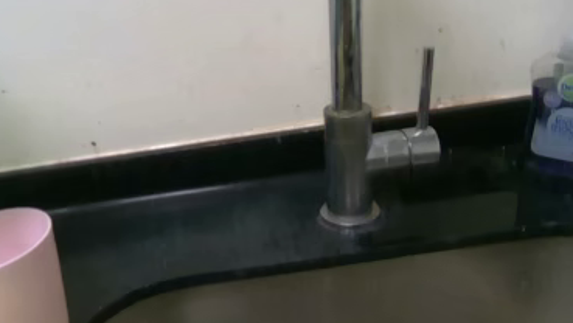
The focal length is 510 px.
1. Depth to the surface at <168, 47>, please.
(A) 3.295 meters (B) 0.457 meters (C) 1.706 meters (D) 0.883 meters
(B) 0.457 meters
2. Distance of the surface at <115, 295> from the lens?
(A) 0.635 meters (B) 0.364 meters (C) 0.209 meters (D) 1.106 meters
(B) 0.364 meters
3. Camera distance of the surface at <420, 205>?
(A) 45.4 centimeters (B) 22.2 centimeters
(A) 45.4 centimeters
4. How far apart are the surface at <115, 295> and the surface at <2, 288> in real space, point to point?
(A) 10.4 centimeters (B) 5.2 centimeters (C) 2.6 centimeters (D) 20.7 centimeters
(A) 10.4 centimeters
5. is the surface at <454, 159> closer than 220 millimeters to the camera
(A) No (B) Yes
(A) No
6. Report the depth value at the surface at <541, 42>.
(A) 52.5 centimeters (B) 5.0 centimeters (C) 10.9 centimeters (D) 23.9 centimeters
(A) 52.5 centimeters
